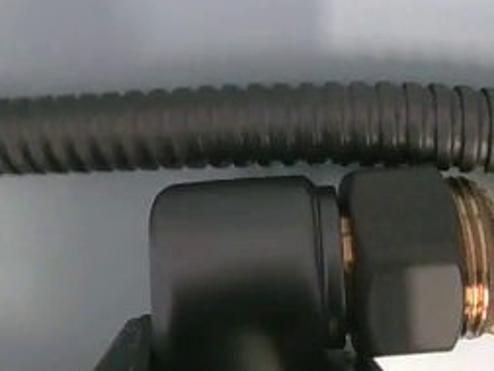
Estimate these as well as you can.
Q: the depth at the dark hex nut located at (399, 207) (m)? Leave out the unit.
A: 0.107
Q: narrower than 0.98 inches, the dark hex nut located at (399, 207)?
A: yes
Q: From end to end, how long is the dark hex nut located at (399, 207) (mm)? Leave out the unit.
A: 26
